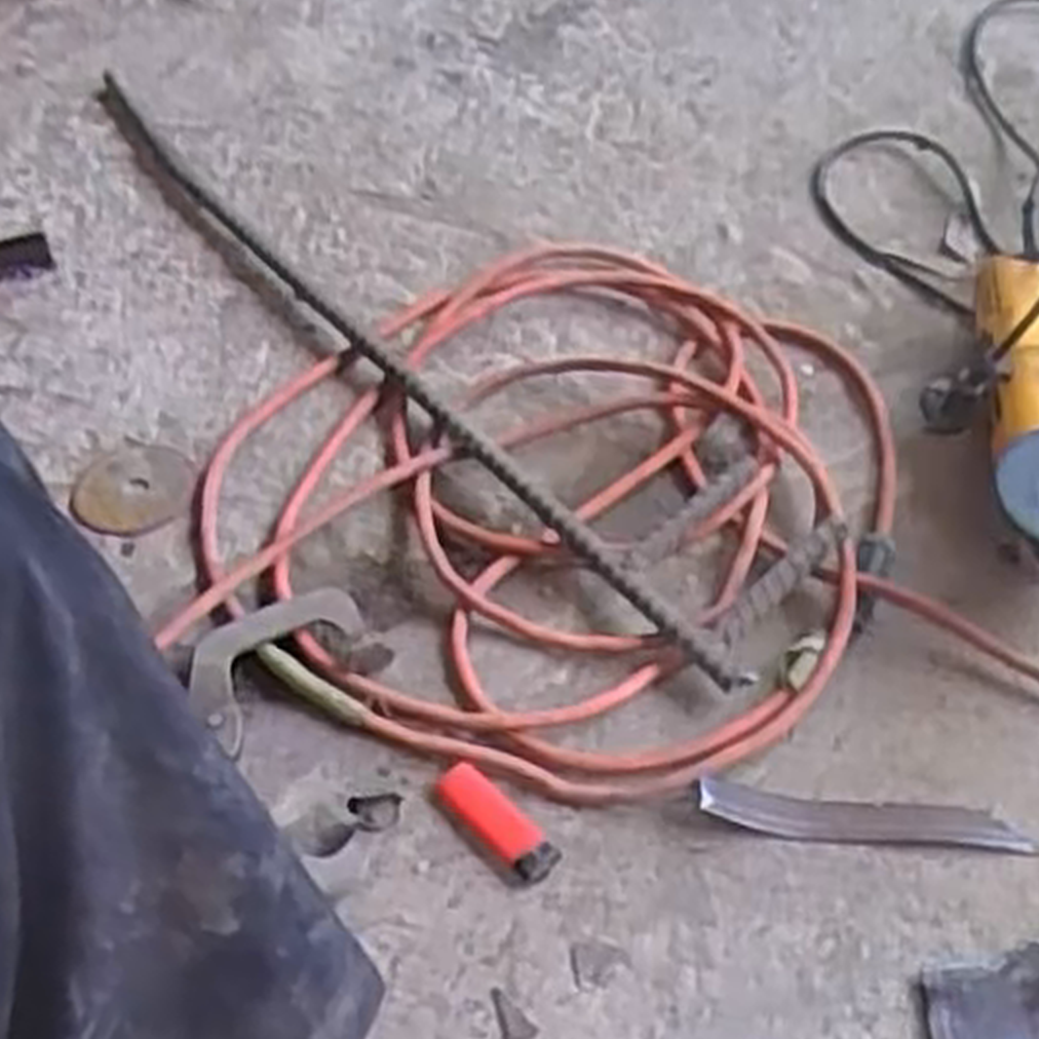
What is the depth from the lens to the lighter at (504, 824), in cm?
76.8
